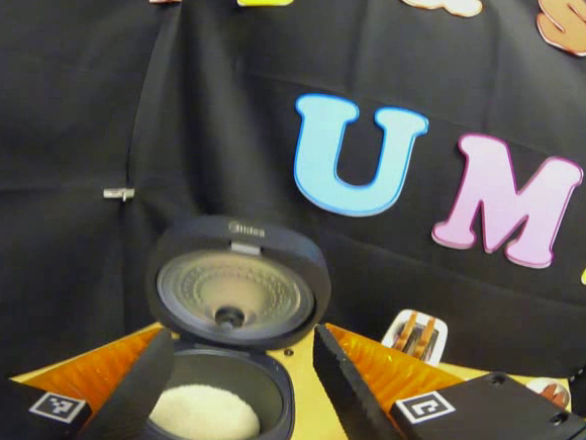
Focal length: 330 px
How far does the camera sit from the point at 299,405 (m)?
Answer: 0.544
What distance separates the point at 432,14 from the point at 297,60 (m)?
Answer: 0.406
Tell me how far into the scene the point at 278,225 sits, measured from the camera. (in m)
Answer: 0.860
